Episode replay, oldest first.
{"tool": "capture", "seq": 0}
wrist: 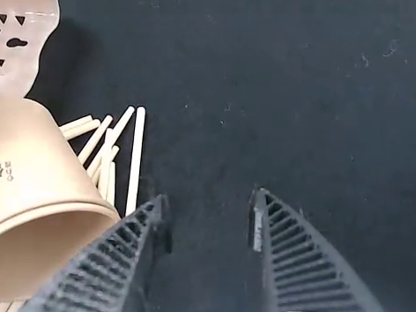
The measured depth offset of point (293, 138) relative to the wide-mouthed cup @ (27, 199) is 100 mm.
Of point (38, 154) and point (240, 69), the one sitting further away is point (240, 69).
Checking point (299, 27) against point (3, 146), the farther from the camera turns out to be point (299, 27).
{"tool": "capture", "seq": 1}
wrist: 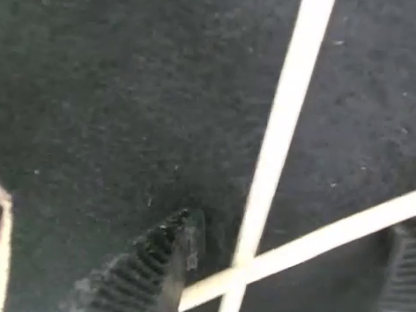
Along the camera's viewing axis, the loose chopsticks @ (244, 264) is 137 mm out.
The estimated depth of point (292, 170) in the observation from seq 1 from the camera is 122 mm.
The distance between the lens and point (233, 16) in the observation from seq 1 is 109 mm.
